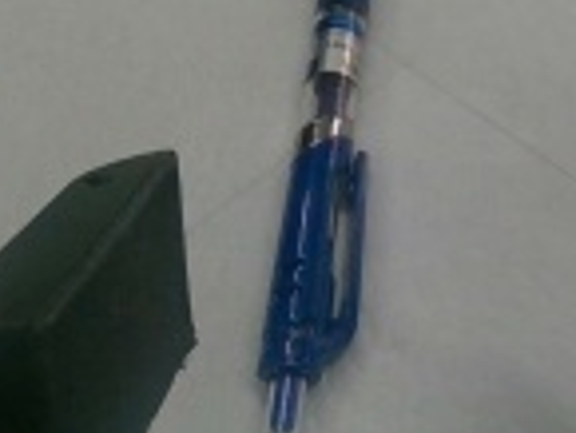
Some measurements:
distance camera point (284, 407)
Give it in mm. about 149 millimetres
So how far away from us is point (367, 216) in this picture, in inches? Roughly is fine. about 7 inches
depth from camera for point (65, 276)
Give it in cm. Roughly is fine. about 8 centimetres
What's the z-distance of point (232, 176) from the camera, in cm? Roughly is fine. about 18 centimetres
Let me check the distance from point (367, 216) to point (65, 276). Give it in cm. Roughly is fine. about 10 centimetres
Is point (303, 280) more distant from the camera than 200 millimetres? nope
